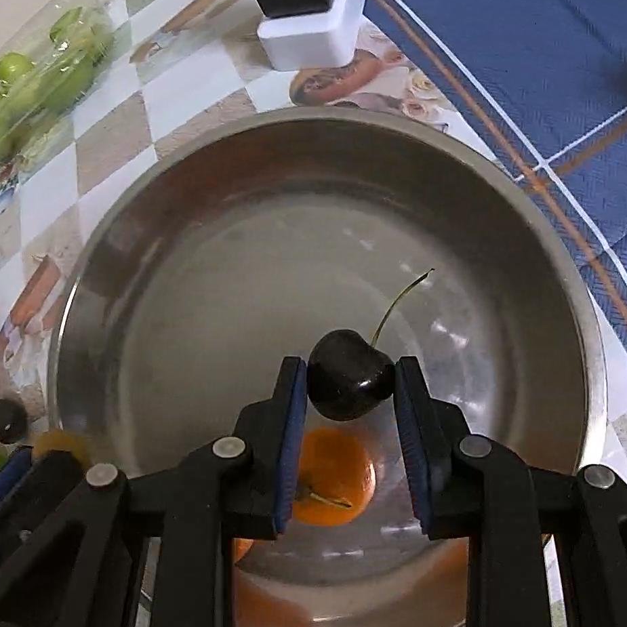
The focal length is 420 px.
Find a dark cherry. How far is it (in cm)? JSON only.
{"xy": [350, 383], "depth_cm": 11.7}
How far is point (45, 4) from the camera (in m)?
0.288
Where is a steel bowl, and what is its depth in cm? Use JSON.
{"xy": [89, 285], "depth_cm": 17.7}
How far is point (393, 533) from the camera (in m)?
0.141
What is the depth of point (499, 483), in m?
0.066
